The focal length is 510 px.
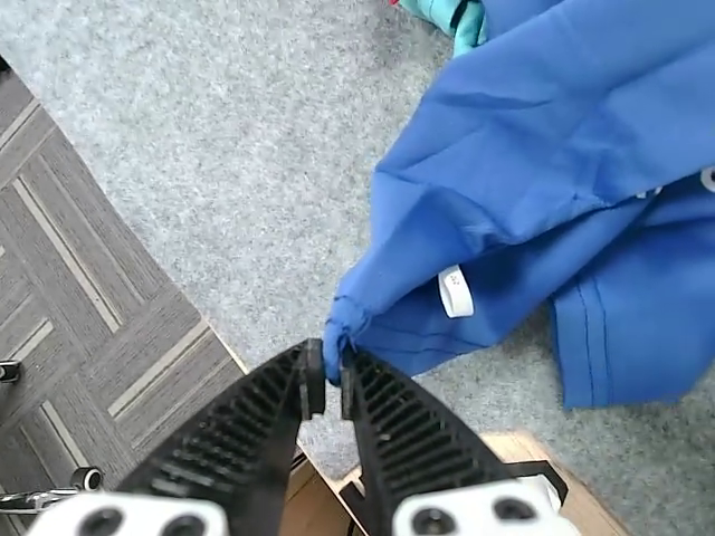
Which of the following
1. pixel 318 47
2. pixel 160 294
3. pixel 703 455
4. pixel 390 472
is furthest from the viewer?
pixel 160 294

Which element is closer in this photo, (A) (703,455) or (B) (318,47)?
(A) (703,455)

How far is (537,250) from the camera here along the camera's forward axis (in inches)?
7.35

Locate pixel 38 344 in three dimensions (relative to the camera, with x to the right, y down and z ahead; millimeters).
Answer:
(-704, 185, 1170)

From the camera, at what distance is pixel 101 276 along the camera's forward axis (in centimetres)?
112.7

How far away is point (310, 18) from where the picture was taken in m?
0.255

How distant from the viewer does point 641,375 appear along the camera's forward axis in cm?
20.7

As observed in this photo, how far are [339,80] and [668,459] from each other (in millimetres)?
224

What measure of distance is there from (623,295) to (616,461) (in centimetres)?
7.4

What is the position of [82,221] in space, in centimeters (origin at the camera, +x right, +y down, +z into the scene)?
(-58.8, -9.3, 113.7)

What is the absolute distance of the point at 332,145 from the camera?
251 millimetres

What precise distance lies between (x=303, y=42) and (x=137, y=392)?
1041mm

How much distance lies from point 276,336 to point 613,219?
0.523 ft

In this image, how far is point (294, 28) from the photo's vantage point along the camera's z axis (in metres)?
0.257

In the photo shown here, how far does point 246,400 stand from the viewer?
0.332 feet

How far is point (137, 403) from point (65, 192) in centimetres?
49.8

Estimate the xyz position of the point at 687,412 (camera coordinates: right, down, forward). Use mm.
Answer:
(142, 62, 212)

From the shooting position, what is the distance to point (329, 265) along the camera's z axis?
9.86 inches

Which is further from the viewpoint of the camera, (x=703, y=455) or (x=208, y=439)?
(x=703, y=455)

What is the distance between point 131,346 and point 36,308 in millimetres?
260

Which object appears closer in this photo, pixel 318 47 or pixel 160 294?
pixel 318 47

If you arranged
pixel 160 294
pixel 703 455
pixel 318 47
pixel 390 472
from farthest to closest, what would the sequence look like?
pixel 160 294 → pixel 318 47 → pixel 703 455 → pixel 390 472

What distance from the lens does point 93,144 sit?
28.4cm
